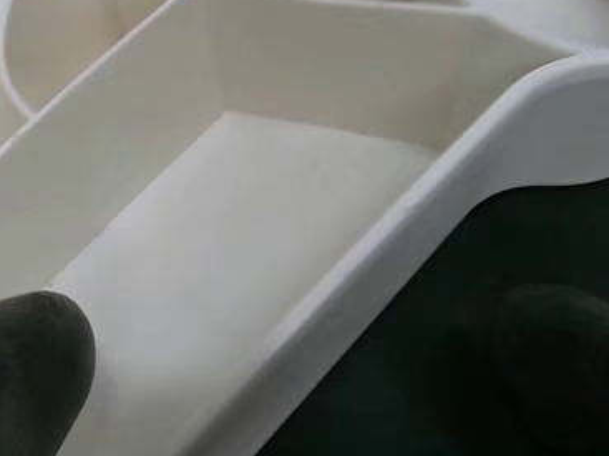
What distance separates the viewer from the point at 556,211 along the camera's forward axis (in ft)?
0.416

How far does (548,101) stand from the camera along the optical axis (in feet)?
0.311

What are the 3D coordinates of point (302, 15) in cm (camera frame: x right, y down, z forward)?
(-0.1, -3.8, 12.3)

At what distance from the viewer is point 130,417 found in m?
0.104

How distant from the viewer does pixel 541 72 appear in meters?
0.091

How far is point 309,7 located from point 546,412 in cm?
7.7

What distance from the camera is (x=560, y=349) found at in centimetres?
8.5

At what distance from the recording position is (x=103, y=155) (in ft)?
0.413

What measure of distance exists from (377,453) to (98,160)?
0.239 ft

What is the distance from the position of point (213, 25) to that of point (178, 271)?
1.89 inches

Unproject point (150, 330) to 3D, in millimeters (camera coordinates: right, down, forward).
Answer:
(-27, 18, 117)

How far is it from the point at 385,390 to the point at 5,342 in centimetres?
6.2

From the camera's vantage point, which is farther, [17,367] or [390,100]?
[390,100]

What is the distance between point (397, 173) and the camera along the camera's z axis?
0.420 ft

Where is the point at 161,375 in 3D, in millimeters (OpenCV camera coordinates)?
(-24, 25, 110)

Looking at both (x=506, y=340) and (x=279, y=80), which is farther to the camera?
(x=279, y=80)

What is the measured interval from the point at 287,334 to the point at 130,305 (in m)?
0.049

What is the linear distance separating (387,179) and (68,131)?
0.059 metres

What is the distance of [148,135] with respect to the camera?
0.132 m

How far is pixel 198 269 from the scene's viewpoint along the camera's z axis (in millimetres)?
124

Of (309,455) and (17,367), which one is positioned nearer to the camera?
(17,367)
